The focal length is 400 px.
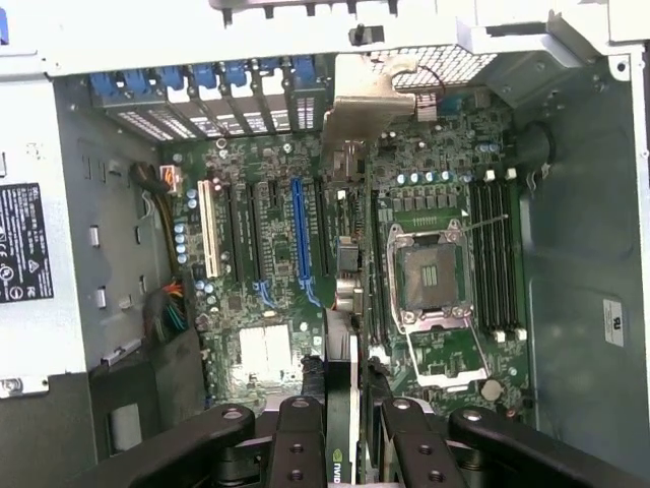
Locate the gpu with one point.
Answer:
(345,305)

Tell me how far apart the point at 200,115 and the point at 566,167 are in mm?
278

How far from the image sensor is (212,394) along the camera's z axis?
0.37m

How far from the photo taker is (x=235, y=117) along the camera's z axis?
1.010ft

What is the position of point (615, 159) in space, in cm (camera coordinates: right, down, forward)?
(18.0, -5.5, 24.3)

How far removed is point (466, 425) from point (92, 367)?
216 mm

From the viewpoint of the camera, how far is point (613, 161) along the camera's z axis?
246 millimetres

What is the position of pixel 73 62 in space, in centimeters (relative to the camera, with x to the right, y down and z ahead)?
(-13.4, -9.9, 21.1)

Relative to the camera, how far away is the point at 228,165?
14.31 inches

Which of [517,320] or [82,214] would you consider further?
[517,320]

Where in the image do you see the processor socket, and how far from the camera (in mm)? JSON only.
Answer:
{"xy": [432, 269], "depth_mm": 372}

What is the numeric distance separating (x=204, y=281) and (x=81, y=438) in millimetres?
165

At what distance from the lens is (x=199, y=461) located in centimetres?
8.7

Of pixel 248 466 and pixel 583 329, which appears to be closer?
pixel 248 466

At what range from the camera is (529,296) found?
37.2 centimetres

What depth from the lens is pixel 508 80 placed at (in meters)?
0.30

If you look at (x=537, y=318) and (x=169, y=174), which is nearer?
(x=169, y=174)

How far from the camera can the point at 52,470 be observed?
0.720 feet

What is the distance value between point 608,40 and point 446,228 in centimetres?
18.4
